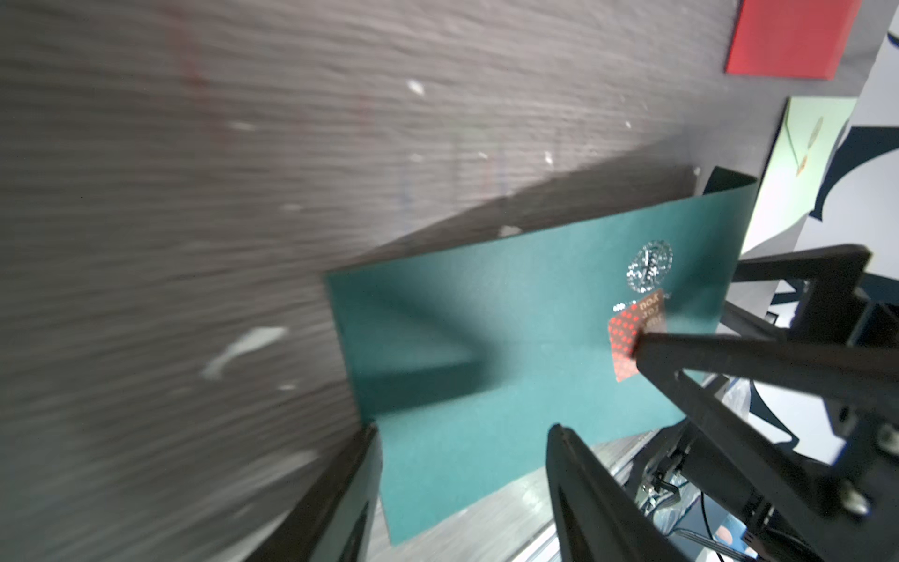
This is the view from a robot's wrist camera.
> Which sideways nudge to the red envelope located at 791,36 is the risky one with the dark green paper envelope located at 472,329 nearby, right or left from the camera's view?
left
> To find the red envelope located at 791,36 in the image after spotting the dark green paper envelope located at 472,329, should I look left or right?
right
